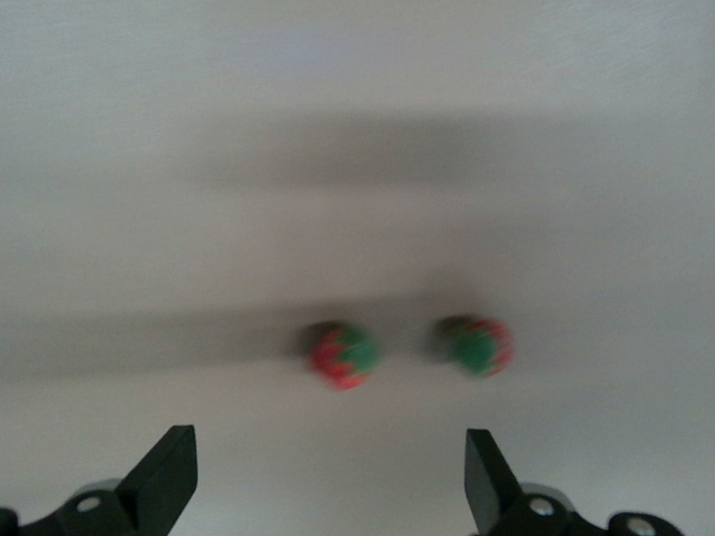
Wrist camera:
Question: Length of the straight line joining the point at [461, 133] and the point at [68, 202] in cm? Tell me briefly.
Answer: The Euclidean distance from the point at [461, 133] to the point at [68, 202] measures 18.4 cm.

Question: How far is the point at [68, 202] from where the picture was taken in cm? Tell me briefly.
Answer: The camera sees the point at [68, 202] at a depth of 20.8 cm.

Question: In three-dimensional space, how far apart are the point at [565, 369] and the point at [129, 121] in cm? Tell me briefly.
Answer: As the crow flies, the point at [565, 369] to the point at [129, 121] is 27.2 cm.

